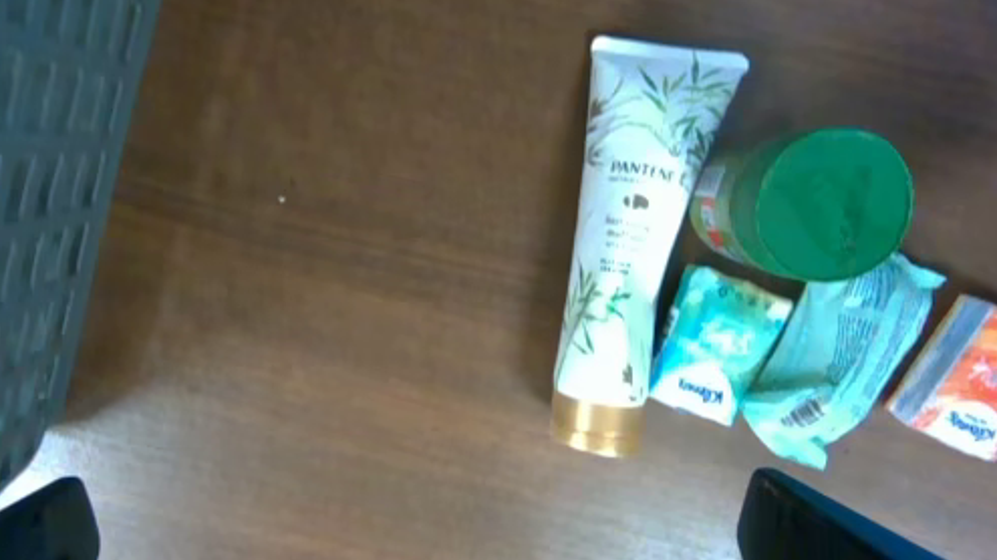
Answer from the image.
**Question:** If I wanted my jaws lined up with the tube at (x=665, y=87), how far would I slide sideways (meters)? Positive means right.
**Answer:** 0.121

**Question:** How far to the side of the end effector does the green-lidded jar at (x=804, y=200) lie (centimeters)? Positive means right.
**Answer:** 16.1

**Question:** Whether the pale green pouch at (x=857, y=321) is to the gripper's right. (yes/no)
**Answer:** yes

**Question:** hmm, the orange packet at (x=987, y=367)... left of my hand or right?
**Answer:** right

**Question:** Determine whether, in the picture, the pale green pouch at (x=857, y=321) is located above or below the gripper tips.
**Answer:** above

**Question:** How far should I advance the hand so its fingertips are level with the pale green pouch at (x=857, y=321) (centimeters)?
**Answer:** 21.6

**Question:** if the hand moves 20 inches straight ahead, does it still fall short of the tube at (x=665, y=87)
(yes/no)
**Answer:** no

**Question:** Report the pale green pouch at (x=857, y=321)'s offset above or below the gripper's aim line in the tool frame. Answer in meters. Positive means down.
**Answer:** 0.091

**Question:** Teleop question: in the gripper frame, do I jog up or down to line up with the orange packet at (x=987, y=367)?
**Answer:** down

